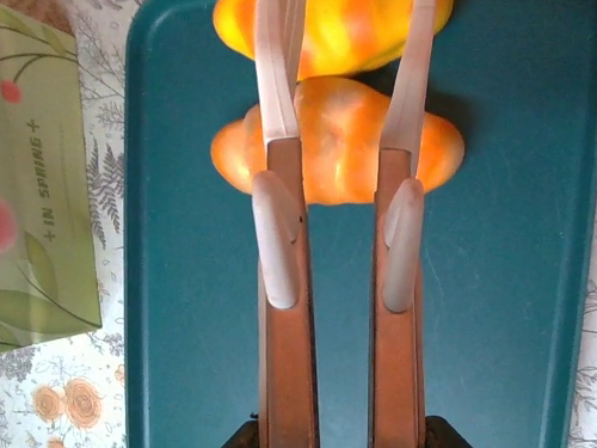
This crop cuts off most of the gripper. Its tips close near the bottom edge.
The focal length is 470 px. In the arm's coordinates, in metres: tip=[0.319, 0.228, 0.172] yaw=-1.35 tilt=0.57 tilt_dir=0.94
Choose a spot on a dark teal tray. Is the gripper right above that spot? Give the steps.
Dark teal tray: at (518, 71)
Going straight down, the gripper lands at: (343, 440)
Offset right in the image ≈ 0.029 m
Offset up in the image ≈ 0.125 m
Image right, in the arm's axes = (cos(yaw), sin(yaw)) = (cos(-1.35), sin(-1.35)) = (0.219, -0.976)
Image up, in the arm's axes = (-sin(yaw), cos(yaw)) = (0.976, 0.219)
Move = offset right * image right + offset up * image up = 0.029 * (0.219, -0.976) + 0.125 * (0.976, 0.219) = (0.128, -0.001) m
New position = tip + move = (0.319, 0.228) + (0.128, -0.001) = (0.447, 0.227) m
Length of the move = sqrt(0.128^2 + (-0.001)^2) = 0.128 m
Lined up (within 0.02 m)? 0.128 >= 0.02, so no
